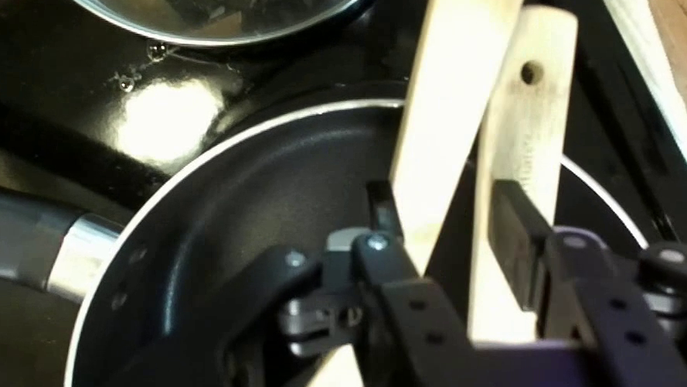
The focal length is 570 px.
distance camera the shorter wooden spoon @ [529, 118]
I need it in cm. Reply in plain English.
16.8cm or so.
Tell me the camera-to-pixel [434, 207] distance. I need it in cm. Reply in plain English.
It's roughly 17.1cm from the lens.
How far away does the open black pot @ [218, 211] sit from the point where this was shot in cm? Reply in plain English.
I'd say 26.1cm.
